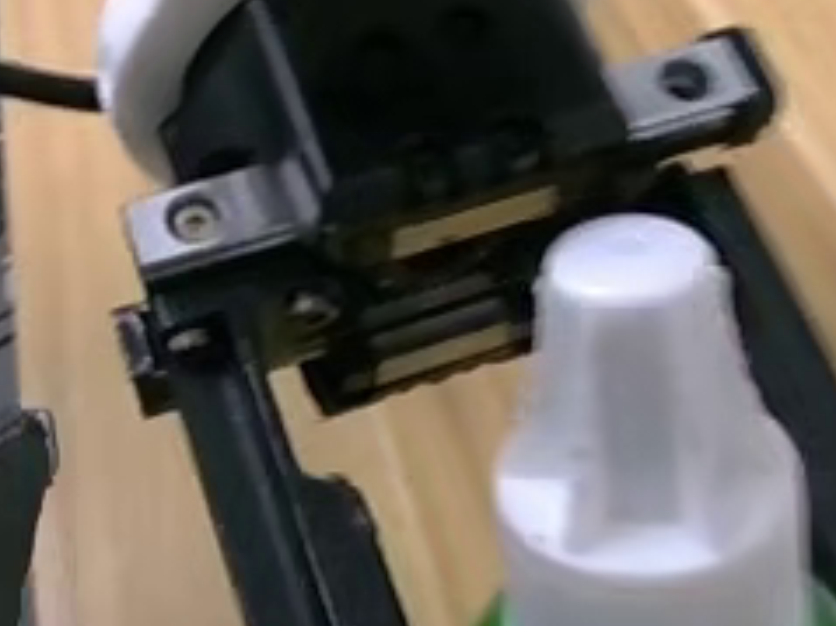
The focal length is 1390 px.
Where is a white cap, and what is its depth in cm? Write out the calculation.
Pixel: (648, 480)
Opposite edges: (498, 473), (802, 473)
Apparent size = 802 − 498 = 304 px
True size ≈ 2.4 cm
Distance from the camera = focal length × true size ÷ apparent size = 1390 × 2.4 ÷ 304 = 11.0 cm
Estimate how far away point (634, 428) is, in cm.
10.4
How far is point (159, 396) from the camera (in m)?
0.163
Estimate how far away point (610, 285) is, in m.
0.099
